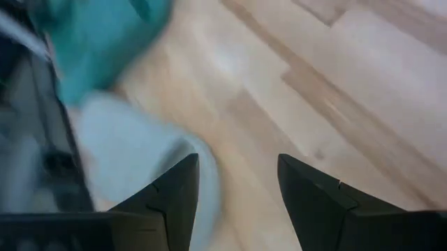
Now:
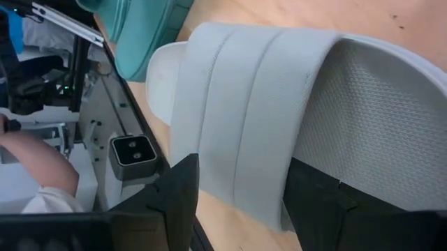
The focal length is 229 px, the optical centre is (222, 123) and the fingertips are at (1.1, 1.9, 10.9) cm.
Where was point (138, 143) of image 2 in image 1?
[64, 160]
